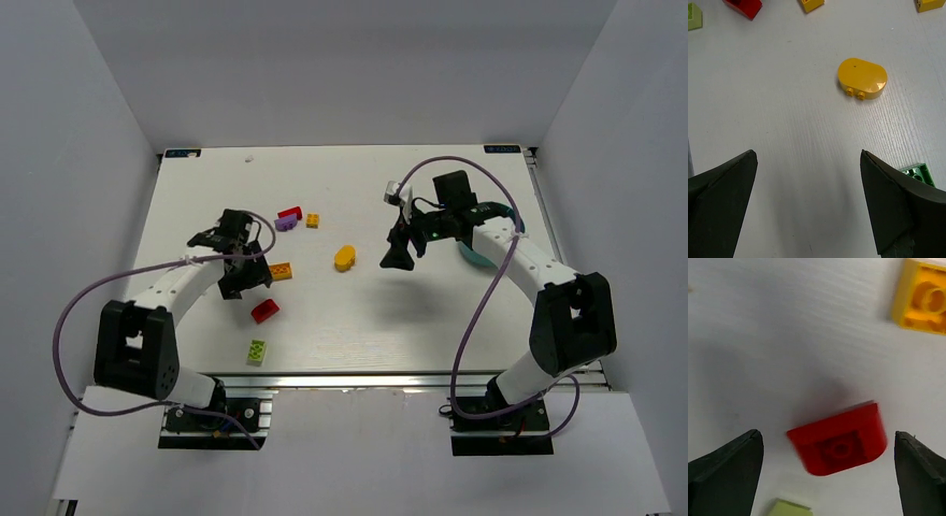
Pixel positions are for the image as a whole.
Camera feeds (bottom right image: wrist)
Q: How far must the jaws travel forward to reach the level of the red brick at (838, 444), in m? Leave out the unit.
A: 0.022
